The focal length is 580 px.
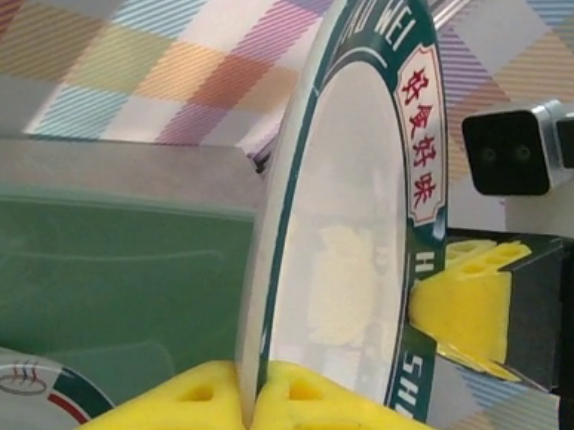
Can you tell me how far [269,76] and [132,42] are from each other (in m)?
0.234

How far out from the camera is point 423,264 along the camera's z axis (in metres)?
0.231

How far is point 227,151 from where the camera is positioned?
86.9cm

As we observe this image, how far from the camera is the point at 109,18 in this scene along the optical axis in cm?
52.0

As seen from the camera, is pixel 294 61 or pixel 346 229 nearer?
pixel 346 229

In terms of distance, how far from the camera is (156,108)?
68.9 centimetres

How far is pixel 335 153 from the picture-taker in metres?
0.163

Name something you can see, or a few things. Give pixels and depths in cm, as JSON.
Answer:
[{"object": "plate", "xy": [346, 249], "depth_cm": 18.3}]

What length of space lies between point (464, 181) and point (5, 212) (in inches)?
24.64

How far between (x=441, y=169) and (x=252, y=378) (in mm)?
163

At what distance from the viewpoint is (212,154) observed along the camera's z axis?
836 mm

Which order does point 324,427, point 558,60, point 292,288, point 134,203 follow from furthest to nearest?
point 558,60, point 134,203, point 292,288, point 324,427

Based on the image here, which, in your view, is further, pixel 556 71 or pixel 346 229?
pixel 556 71

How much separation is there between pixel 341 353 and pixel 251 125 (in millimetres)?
690

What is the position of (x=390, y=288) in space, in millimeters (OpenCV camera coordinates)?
(38, 26, 219)

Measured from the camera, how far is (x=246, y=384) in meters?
0.080

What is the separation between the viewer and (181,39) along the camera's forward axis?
602 mm

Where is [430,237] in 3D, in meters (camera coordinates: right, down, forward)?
(0.055, 0.009, 0.231)
